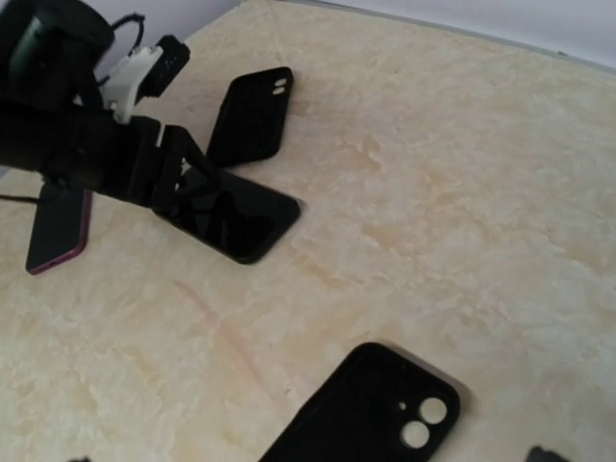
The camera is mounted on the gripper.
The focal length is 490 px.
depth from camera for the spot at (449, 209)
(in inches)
14.2 in
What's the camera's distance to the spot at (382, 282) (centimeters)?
33.7 cm
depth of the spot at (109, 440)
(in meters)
0.314 m
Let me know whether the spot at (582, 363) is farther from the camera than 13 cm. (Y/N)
Y
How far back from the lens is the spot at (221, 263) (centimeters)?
39.4 cm
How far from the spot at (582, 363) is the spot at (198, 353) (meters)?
0.252 m
